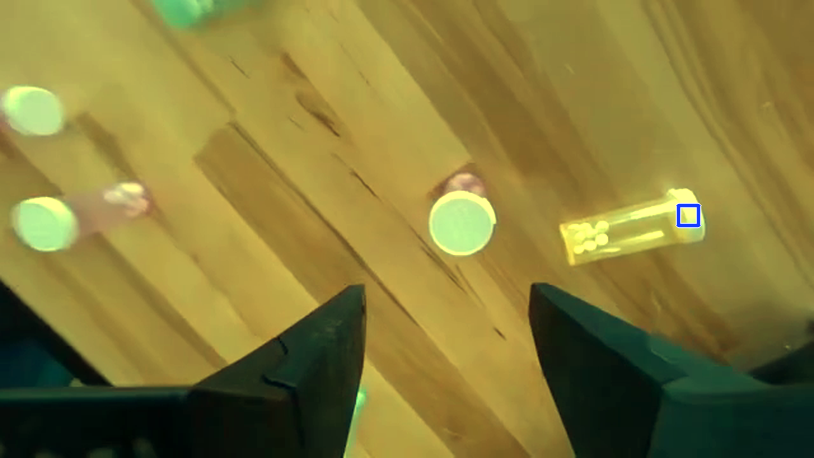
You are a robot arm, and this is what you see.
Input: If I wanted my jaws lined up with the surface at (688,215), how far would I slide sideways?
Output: right 12 centimetres
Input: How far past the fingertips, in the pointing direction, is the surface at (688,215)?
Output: about 9 centimetres
